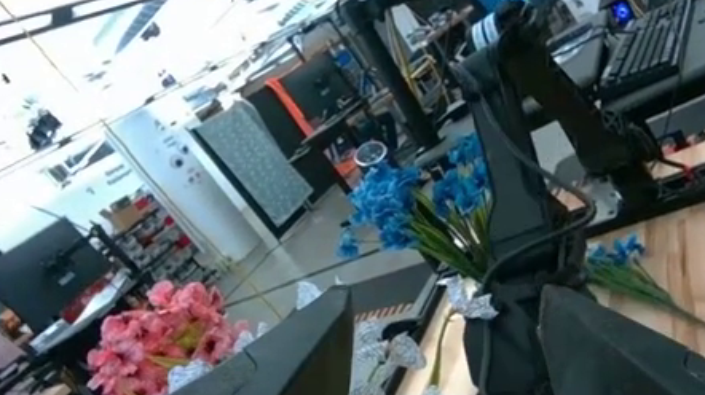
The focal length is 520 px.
What is the lateral distance, with direction, from the gripper tips to the pink flower seen at (161, 292) (centimetres)?
22.0 left

